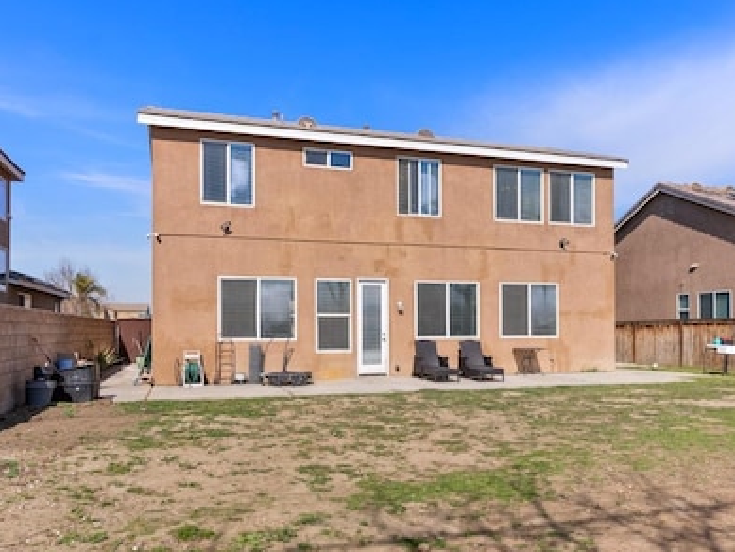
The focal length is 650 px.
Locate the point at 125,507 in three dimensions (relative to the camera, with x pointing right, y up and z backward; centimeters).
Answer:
(-179, -173, -485)

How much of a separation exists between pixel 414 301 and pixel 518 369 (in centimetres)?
327

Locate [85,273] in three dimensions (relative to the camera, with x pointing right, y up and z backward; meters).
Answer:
(-18.58, 0.07, -44.79)

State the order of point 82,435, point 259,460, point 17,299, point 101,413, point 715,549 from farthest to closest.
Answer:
point 17,299
point 101,413
point 82,435
point 259,460
point 715,549

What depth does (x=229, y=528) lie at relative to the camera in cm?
427

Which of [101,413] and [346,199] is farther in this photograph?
[346,199]

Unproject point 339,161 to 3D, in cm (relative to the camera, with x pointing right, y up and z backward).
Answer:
(-62, 265, -1549)

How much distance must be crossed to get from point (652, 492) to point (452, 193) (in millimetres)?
11903

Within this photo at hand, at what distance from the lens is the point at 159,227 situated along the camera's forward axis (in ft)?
46.6

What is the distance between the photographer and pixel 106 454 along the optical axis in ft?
22.6

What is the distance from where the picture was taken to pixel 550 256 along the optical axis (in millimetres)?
16670

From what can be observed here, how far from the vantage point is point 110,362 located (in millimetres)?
23208

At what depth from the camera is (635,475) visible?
5426 millimetres

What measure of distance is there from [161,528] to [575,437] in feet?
16.1

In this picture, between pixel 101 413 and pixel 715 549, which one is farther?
pixel 101 413

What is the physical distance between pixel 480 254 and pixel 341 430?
29.2 ft

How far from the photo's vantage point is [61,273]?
4692cm

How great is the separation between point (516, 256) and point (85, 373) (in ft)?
33.5

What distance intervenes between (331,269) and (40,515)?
35.1 ft

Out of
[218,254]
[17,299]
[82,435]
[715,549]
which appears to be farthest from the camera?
[17,299]

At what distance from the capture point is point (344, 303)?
49.8ft

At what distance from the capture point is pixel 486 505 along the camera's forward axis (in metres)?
4.65

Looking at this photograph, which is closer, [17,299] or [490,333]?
[490,333]
